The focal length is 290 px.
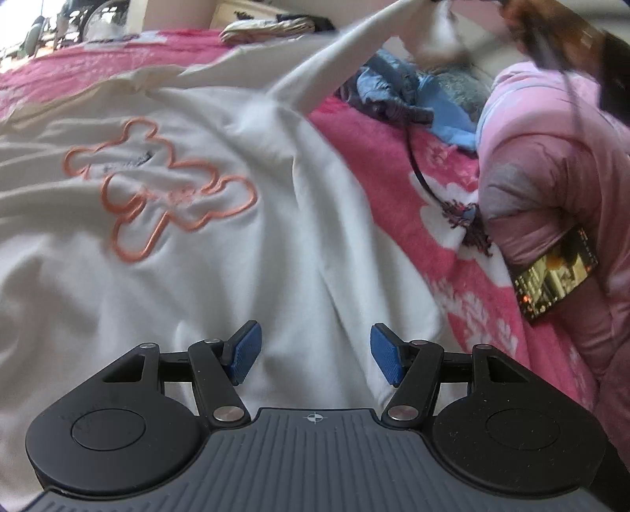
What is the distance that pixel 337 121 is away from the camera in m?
0.426

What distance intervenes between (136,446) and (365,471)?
4.7cm

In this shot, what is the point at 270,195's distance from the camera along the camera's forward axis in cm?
23.8

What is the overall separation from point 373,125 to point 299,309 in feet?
1.349

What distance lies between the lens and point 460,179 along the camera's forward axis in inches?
19.34

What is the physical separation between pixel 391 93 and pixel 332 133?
151mm

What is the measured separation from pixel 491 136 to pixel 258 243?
0.415 m

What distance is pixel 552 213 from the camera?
1.008ft

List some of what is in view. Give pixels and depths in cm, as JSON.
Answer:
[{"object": "lit phone", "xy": [555, 272], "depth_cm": 30.4}, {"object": "white sweatshirt", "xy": [244, 252], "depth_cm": 19.6}, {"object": "pink floral bed cover", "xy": [390, 158], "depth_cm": 41.3}, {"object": "pink quilt", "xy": [551, 169], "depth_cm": 26.7}]

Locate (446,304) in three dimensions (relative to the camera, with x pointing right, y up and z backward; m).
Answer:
(0.120, -0.040, -0.254)

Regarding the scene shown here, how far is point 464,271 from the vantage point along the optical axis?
0.301 meters

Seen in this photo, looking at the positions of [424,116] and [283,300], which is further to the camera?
[424,116]

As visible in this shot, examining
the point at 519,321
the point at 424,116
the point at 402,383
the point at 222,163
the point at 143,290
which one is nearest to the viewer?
the point at 402,383

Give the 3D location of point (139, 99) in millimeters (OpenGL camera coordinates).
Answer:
(-210, 191, -265)

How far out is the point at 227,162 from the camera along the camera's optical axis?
9.45 inches

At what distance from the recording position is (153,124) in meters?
0.244

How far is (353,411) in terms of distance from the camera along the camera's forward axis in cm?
6.4

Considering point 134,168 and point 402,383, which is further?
point 134,168
